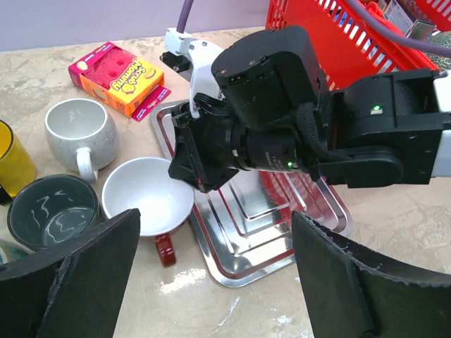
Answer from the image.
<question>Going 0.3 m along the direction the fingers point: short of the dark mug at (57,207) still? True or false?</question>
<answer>false</answer>
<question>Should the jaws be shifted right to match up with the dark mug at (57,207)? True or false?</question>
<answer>false</answer>
